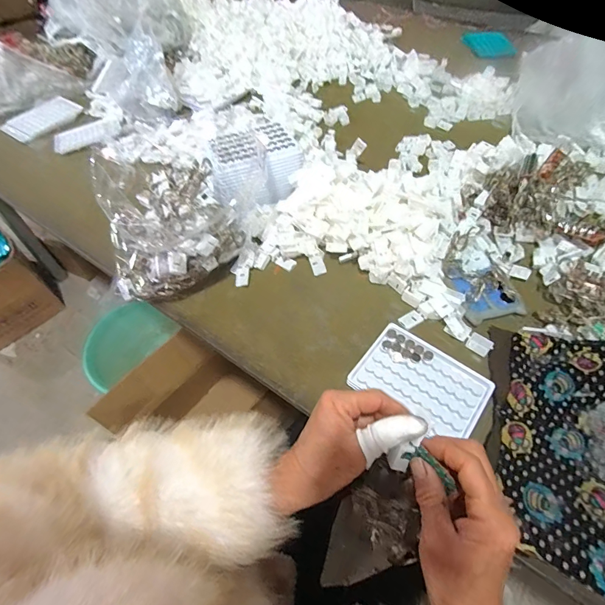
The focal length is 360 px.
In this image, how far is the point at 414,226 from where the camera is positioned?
495mm

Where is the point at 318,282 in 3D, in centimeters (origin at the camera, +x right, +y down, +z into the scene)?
(2.2, -2.7, 50.4)

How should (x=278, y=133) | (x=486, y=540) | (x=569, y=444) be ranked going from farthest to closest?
1. (x=278, y=133)
2. (x=569, y=444)
3. (x=486, y=540)

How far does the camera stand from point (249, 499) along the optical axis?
272 mm

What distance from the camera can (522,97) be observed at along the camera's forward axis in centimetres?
75.4

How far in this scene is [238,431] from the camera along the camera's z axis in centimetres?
31.7

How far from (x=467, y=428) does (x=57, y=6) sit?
117.7 centimetres

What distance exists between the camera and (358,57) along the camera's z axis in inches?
34.39

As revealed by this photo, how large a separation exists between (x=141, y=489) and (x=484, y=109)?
0.876 meters

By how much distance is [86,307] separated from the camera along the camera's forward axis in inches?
52.92

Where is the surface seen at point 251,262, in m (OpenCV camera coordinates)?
(-0.072, -0.056, 0.515)

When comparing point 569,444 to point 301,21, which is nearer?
point 569,444

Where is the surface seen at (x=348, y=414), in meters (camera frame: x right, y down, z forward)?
(0.038, 0.093, 0.300)

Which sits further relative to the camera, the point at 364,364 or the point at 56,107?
the point at 56,107

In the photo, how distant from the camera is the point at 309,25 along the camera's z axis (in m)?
0.925

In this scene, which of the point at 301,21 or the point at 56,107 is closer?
the point at 56,107

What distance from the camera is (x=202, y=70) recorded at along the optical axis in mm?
820

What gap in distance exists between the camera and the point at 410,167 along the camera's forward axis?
2.086 feet

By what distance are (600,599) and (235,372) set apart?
3.178 ft

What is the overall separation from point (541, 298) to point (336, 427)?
0.368 meters

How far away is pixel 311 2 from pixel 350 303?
899 mm

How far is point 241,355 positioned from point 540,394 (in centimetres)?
33.4

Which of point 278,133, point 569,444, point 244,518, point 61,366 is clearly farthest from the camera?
point 61,366
